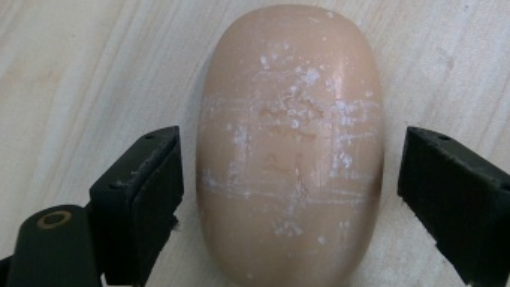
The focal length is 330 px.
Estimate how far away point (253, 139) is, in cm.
9.3
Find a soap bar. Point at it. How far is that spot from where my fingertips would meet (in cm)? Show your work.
Where the fingertips would meet: at (291, 148), depth ≈ 11.4 cm
Soap bar: at (290, 150), depth ≈ 9.1 cm
Forward = object depth - fingertip depth = 9.1 - 11.4 = -2.3 cm
Right of the fingertips ≈ -0.2 cm
Down from the fingertips ≈ -0.1 cm
Distance = √(forward² + right² + down²) = √((-2.3)² + (-0.2)² + (-0.1)²) = 2.3 cm
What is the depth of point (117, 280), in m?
0.069
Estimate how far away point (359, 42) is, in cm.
9.9
